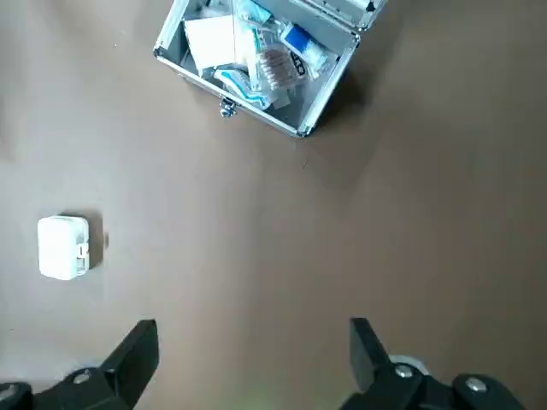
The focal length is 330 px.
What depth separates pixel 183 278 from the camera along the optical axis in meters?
0.636

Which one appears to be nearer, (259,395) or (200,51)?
(200,51)

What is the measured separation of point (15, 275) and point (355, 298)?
0.662 metres

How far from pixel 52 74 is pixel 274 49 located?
0.394m

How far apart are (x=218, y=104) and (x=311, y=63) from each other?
0.571 ft

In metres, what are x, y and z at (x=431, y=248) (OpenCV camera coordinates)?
(0.296, 0.080, 0.622)

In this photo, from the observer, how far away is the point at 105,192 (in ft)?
2.001

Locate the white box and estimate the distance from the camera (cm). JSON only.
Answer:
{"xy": [62, 246], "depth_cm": 58.0}

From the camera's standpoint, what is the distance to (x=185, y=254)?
2.061ft

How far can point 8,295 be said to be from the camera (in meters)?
0.645

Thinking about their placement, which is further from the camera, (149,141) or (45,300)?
(45,300)

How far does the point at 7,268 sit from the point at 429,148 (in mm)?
828

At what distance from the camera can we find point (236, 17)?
50.0cm

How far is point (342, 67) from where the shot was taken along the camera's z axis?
0.461 m

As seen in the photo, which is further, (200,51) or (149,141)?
(149,141)

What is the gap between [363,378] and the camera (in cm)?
11.7

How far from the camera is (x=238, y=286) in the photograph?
25.09 inches

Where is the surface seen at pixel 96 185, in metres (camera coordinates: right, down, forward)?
(-0.330, -0.038, 0.608)
